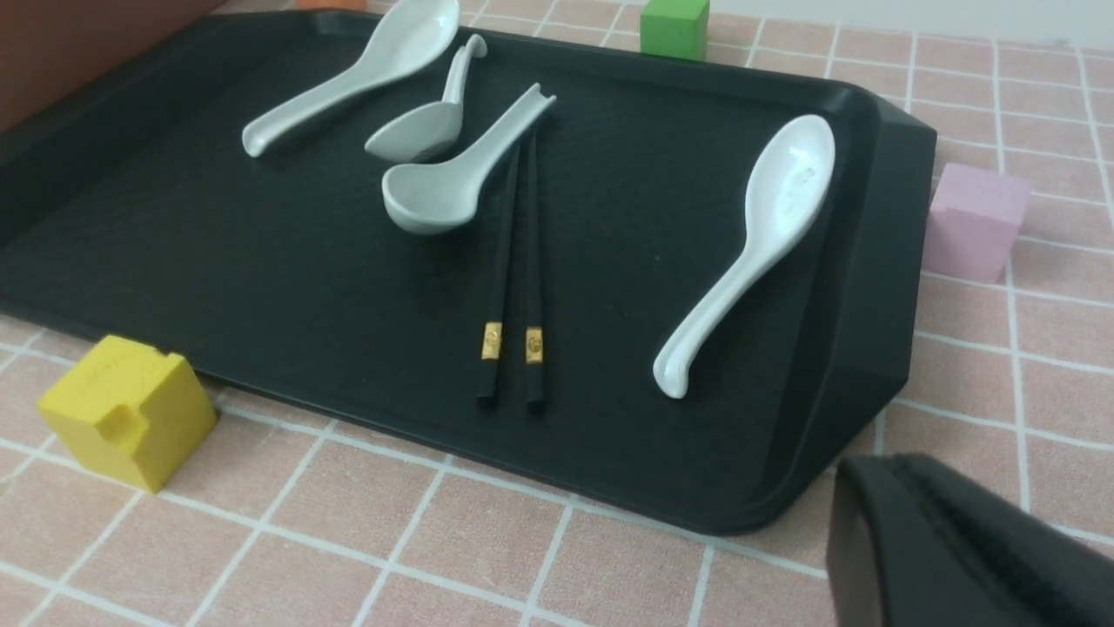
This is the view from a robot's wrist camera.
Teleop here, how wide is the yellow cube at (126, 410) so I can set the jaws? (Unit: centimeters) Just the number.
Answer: 5.4
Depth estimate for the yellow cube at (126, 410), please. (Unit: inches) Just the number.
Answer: 10.6
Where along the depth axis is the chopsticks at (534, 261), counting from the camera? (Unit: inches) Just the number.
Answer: 14.2
